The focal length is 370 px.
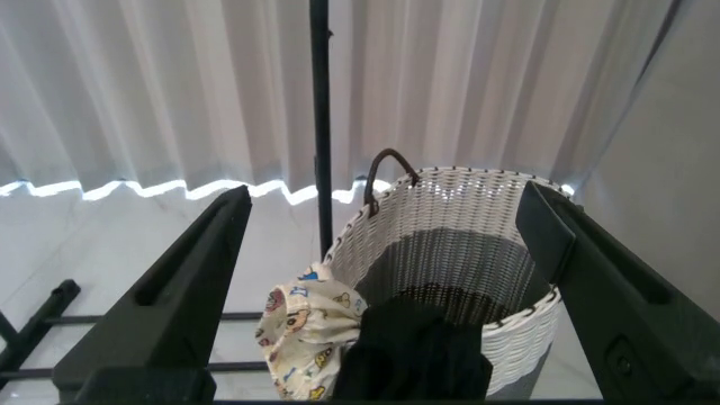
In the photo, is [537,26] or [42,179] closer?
[537,26]

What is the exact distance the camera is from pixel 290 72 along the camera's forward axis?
116.4 centimetres

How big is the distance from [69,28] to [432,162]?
1.23m

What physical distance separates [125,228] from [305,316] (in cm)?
110.3

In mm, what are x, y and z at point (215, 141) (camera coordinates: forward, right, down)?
(1298, -513, -226)

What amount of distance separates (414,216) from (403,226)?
31mm

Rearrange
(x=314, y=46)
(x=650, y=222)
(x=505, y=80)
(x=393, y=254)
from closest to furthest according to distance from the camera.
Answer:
(x=314, y=46) → (x=393, y=254) → (x=650, y=222) → (x=505, y=80)

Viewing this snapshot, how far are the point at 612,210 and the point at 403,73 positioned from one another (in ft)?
2.67

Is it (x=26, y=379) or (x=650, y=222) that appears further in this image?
(x=650, y=222)

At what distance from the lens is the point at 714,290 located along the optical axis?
85.5 centimetres

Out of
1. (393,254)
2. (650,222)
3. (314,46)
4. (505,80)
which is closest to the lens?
(314,46)

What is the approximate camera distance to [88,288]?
993 mm

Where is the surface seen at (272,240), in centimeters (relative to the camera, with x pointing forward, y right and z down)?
(118.9, -27.9, 11.8)

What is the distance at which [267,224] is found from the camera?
1.25 metres

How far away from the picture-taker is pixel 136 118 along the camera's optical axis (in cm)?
121.2

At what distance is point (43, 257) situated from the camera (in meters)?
1.08

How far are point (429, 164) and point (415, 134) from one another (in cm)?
13.5

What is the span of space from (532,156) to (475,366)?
1170 millimetres

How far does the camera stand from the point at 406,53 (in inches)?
45.89

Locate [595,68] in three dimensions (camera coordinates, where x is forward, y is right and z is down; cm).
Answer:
(116.1, 76.9, -44.2)

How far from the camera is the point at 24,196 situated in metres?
1.28

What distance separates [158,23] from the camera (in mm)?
1058

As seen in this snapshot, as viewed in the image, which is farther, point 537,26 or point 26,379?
point 537,26
